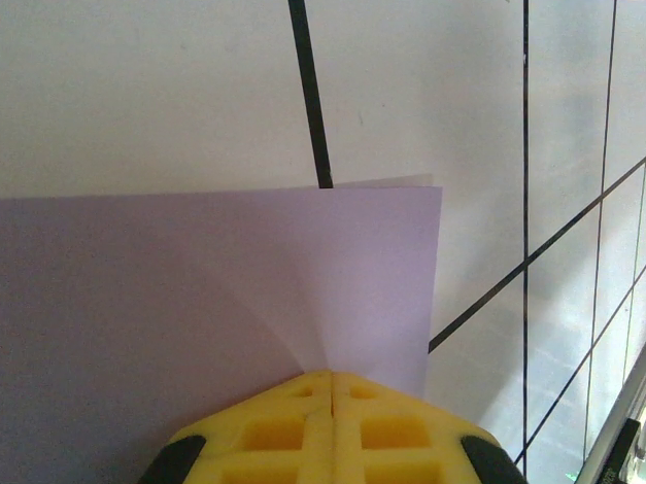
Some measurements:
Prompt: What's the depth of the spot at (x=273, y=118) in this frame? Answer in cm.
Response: It's 7.6 cm away.

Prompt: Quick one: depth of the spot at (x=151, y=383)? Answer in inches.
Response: I'd estimate 2.6 in.

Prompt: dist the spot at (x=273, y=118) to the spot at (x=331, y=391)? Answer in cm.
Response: Around 5.3 cm, point to point.

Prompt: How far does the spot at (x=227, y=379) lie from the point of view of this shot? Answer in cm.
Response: Somewhere near 7.7 cm.

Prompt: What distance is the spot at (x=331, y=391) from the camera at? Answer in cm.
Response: Estimated at 7.9 cm.

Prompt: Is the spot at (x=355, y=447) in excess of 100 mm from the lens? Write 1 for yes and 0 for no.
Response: 0

